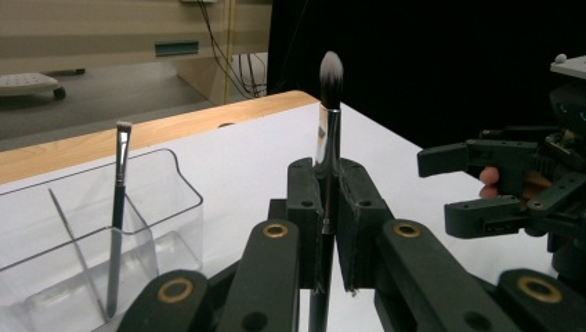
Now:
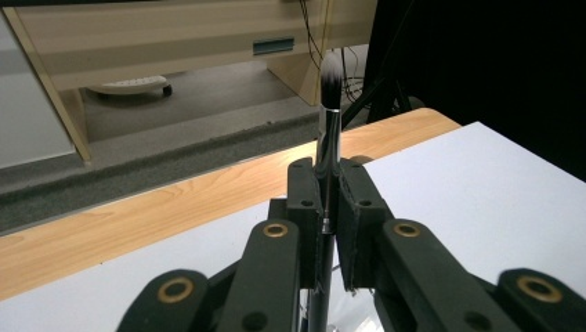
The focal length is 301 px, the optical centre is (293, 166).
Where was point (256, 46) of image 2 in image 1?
[158, 47]
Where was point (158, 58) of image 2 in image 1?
[42, 53]
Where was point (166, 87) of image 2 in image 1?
[57, 90]
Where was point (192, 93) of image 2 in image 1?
[91, 97]
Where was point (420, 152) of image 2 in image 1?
[280, 118]
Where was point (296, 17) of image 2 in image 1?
[198, 21]
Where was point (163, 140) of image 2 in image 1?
hidden
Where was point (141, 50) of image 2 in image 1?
[19, 42]
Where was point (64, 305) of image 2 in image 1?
out of view
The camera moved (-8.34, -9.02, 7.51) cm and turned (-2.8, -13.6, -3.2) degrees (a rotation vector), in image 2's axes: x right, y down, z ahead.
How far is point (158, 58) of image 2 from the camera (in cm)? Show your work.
In image 1: (42, 53)
Lens distortion: small
Corrected for the turn = (42, 53) rotated by (2.8, 13.6, 3.2) degrees = (147, 43)
Parallax in y = 43 - 58 = -15 px
Pixels from centre = 43 - 166 = -123 px
Depth = (focal length · move down - pixels from centre · move ahead) / parallax = (301 · (-9.02) - (-123) · 7.51) / (-15) = (-2715.02 - (-923.73)) / (-15) = -1791.29 / (-15) = 119.4 cm
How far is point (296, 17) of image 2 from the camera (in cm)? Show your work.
In image 1: (198, 21)
Lens distortion: small
Corrected for the turn = (198, 21) rotated by (2.8, 13.6, 3.2) degrees = (279, 6)
Parallax in x = 279 - 296 = -17 px
Pixels from centre = 279 - 293 = -14 px
Depth = (focal length · move right - pixels from centre · move ahead) / parallax = (301 · (-8.34) - (-14) · 7.51) / (-17) = (-2510.34 - (-105.14)) / (-17) = -2405.2 / (-17) = 141.5 cm
